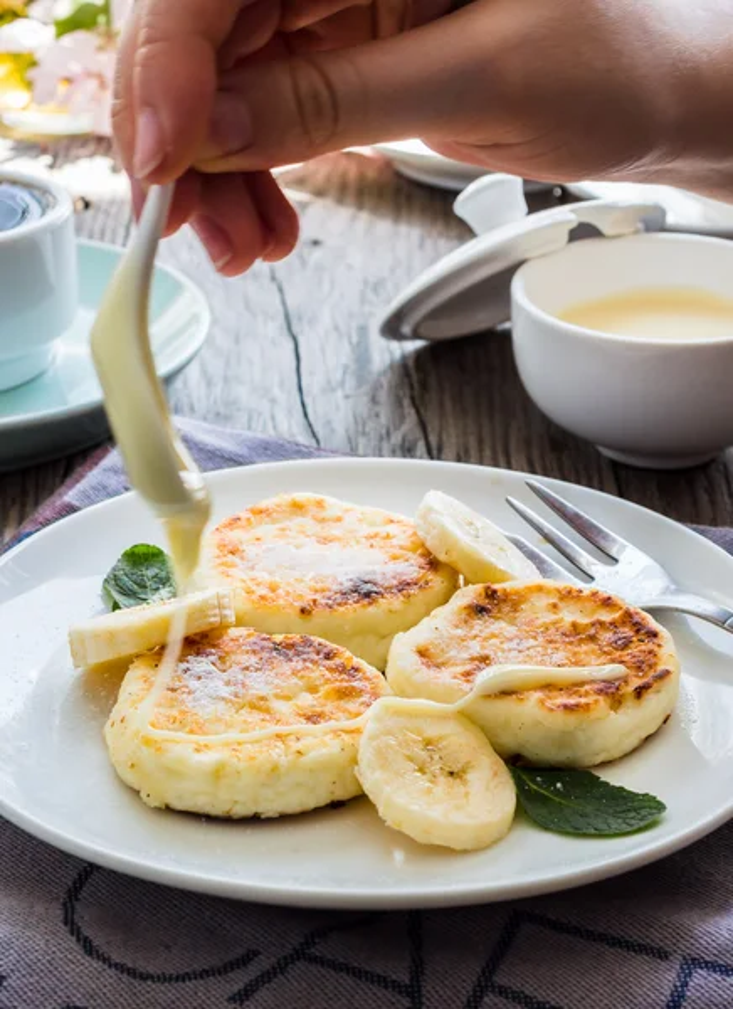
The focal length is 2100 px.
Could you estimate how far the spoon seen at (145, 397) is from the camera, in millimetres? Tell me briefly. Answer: The depth is 454 millimeters.
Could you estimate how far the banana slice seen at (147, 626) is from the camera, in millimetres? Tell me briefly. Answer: The depth is 520 millimeters.
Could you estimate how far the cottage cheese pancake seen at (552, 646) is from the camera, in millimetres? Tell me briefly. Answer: The depth is 521 millimeters.
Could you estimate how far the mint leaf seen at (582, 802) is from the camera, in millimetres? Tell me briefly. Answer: The depth is 480 millimeters.
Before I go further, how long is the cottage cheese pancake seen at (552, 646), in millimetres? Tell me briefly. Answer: Estimated 71 millimeters.
